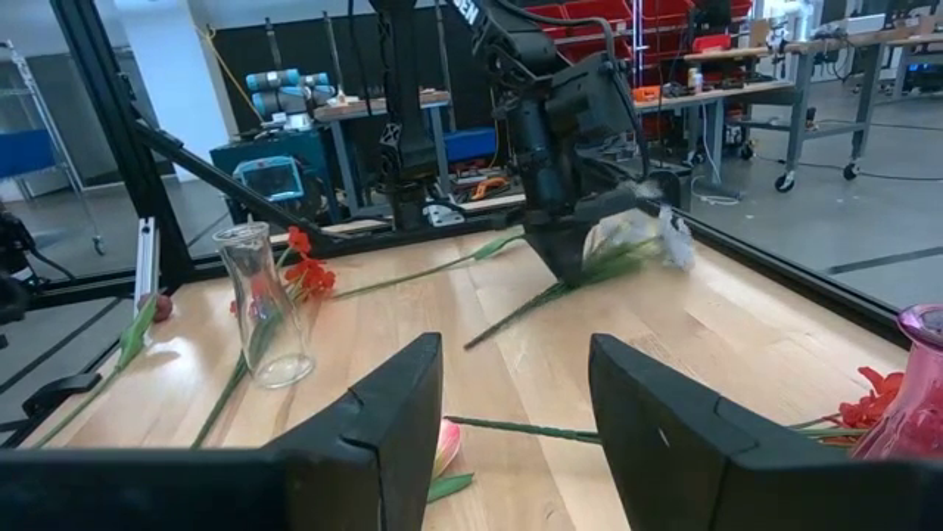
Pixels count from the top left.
The sideways correction needed to align the end effector with the pink vase is 0.150 m right.
To bring the fingertips to the leaf at (447, 486), the gripper must move 0.028 m left, 0.180 m down and 0.138 m forward.
The along-axis distance from the fingertips to the pink vase works out to 0.048 m.
